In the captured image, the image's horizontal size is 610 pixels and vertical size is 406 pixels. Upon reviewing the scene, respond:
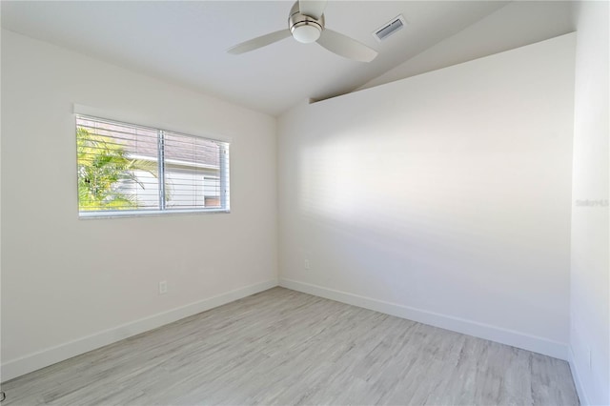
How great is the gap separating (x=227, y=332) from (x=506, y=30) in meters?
3.94

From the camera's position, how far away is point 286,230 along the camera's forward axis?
13.6 ft

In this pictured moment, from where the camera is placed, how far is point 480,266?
261 cm

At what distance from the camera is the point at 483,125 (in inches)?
102

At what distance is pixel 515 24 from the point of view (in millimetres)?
2684

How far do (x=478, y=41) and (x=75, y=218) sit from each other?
13.3ft

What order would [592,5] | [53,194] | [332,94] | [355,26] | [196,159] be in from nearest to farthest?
1. [592,5]
2. [53,194]
3. [355,26]
4. [196,159]
5. [332,94]

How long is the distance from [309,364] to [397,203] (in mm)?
1821

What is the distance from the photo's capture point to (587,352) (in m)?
1.66

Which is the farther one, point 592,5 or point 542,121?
point 542,121

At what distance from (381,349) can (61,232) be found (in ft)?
9.07

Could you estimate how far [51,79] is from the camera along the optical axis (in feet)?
7.19

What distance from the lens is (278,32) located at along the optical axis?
1703 millimetres

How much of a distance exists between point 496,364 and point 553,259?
95cm

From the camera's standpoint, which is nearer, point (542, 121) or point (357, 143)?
point (542, 121)

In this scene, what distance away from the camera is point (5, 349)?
77.7 inches

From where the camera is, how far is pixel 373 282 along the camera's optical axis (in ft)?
10.8

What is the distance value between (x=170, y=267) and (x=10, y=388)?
4.34 feet

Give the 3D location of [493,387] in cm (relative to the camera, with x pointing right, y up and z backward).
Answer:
(126, -124, -191)

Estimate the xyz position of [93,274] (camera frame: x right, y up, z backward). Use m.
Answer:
(-1.79, -0.60, -2.41)

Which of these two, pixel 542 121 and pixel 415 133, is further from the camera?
pixel 415 133

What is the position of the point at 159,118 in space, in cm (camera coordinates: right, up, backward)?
(-146, 84, -285)

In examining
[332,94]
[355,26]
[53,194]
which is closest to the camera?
[53,194]
